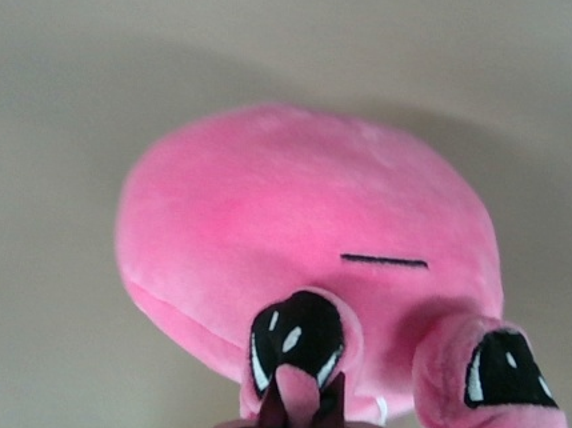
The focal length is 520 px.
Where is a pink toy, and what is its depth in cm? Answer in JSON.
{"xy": [303, 246], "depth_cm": 19.1}
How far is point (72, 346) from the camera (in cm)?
53.6
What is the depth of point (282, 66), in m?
0.407
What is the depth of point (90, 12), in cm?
39.9
